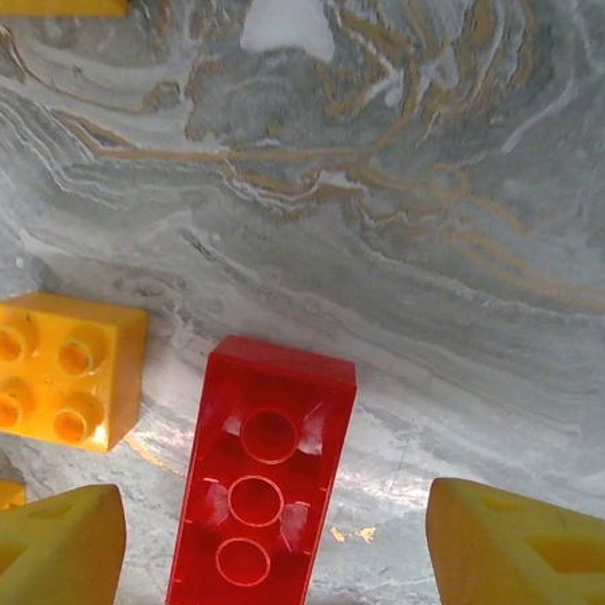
If this photo were rotated 180 degrees, which side would the yellow square brick at pixel 62,370 be on, left or right?
Answer: Right.
If the yellow square brick at pixel 62,370 were shoved sideways into the red brick at pixel 263,483, which side of the yellow square brick at pixel 62,370 would take the hit, left or right, as the camera sees it?
Answer: Right.
Scanning upward from the bottom edge of the image, which of the yellow square brick at pixel 62,370 or the red brick at pixel 263,483 do you hit last?
Answer: The yellow square brick.
